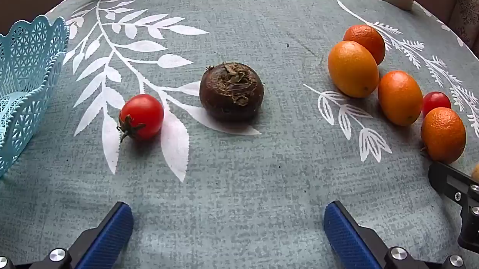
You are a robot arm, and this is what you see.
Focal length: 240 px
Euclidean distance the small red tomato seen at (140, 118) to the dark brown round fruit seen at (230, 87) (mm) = 54
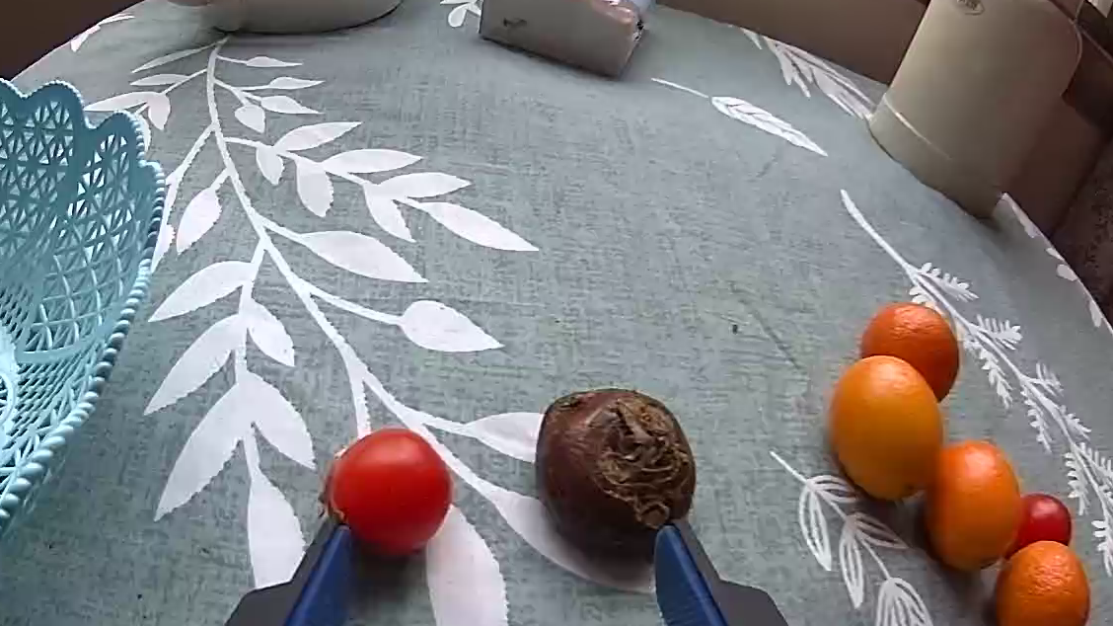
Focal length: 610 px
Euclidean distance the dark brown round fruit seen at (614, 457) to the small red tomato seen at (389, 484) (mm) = 50
